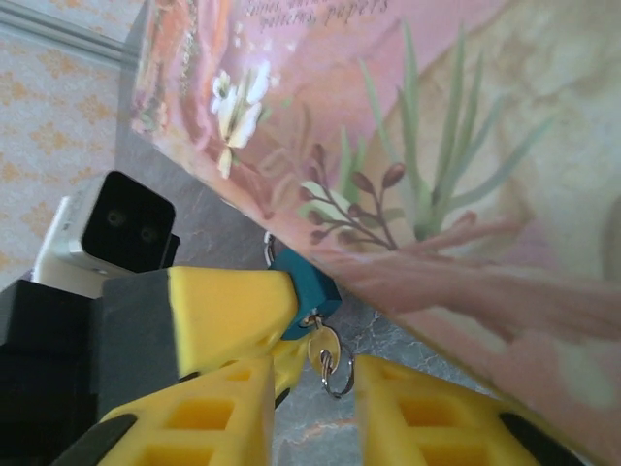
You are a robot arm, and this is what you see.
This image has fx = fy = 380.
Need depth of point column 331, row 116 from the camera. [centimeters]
~7.3 cm
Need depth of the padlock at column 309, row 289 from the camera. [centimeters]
~12.1 cm
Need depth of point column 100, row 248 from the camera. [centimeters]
~16.5 cm
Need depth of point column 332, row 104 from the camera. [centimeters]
~7.3 cm
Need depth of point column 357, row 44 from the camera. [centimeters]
~6.9 cm
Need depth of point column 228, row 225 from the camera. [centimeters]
~29.1 cm
